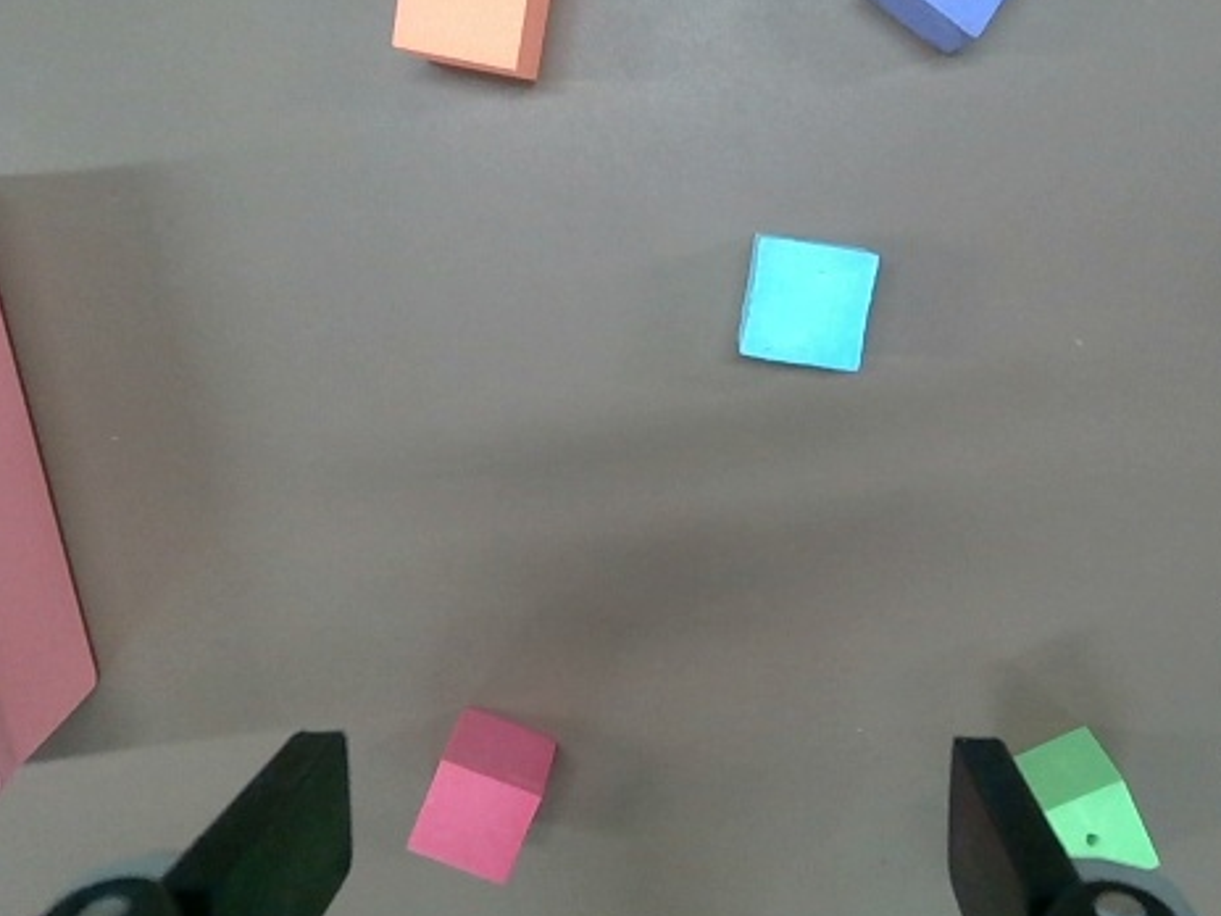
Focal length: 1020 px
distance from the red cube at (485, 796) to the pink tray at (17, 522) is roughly 29.1 cm
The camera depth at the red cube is 55.7 cm.
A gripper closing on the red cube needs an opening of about 5.9 cm.
